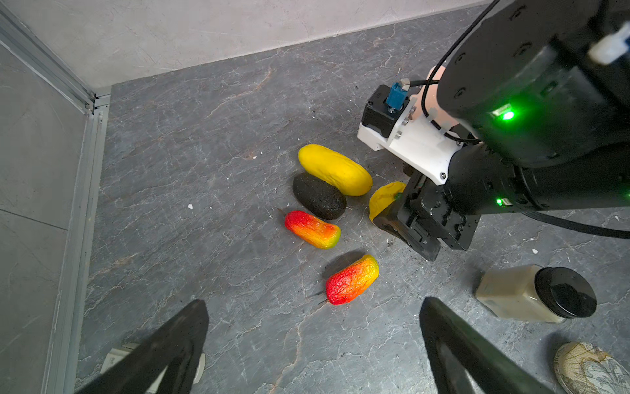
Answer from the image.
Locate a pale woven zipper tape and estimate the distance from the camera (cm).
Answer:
I don't see a pale woven zipper tape.
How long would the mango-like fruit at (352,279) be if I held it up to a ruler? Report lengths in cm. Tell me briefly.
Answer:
About 7.8 cm, I think.
